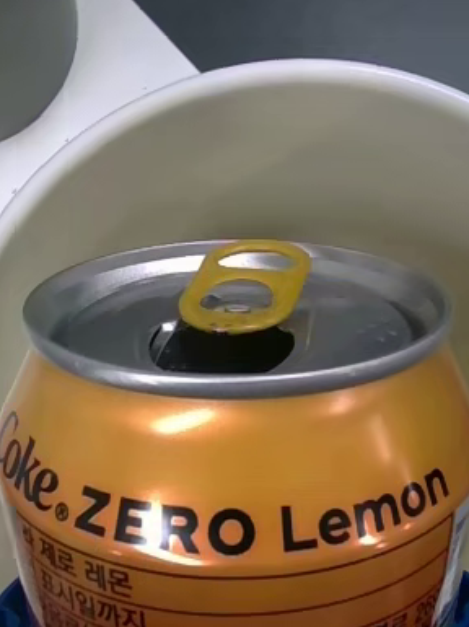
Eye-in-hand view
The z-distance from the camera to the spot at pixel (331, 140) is 21 centimetres.
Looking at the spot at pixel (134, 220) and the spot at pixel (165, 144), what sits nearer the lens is the spot at pixel (165, 144).
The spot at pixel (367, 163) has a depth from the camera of 22 centimetres.
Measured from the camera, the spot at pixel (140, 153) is 19 centimetres away.
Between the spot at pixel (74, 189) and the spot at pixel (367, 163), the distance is 10 centimetres.
